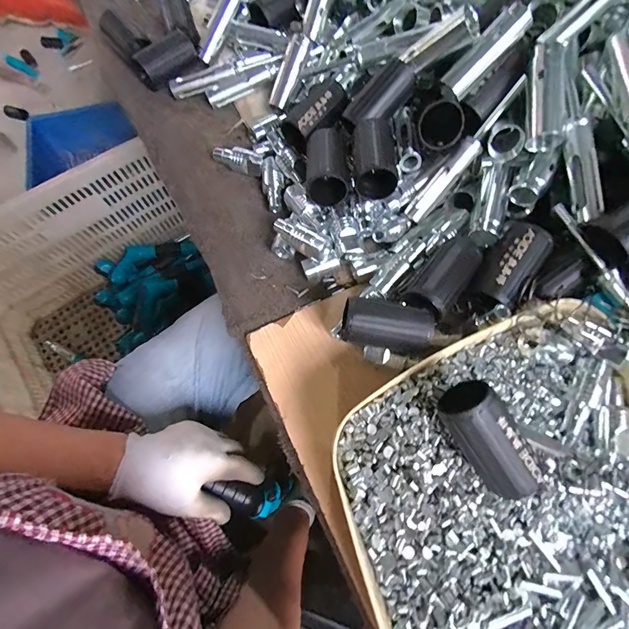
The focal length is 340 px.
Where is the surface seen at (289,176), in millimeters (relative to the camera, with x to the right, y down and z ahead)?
(-23, -128, 319)

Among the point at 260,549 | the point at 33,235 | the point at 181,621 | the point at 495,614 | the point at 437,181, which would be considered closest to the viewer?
the point at 495,614

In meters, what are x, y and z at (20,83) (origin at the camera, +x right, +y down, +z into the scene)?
(-0.932, -0.734, 1.091)

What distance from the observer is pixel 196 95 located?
372 mm

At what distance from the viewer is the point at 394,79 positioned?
287 millimetres

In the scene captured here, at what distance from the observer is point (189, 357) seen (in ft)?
1.41

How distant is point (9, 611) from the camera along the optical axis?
0.554ft

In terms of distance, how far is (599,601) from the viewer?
8.22 inches

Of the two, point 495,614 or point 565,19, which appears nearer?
point 495,614

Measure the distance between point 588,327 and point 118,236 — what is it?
932mm

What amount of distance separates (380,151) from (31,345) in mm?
962

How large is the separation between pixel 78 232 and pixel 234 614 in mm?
785

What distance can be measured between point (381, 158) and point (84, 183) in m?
0.67

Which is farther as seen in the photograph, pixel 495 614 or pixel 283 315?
pixel 283 315

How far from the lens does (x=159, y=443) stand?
1.144ft

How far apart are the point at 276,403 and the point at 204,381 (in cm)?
19.5

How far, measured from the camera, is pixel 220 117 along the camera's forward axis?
373 millimetres

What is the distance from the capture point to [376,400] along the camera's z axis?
22.5 cm

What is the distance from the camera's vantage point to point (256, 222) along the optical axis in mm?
328

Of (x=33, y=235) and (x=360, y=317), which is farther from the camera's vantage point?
(x=33, y=235)

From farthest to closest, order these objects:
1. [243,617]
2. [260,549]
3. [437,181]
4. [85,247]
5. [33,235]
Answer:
[85,247] > [33,235] > [260,549] > [243,617] > [437,181]

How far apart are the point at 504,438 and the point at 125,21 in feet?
1.86

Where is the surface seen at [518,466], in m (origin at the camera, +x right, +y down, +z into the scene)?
(0.111, 0.083, 0.188)
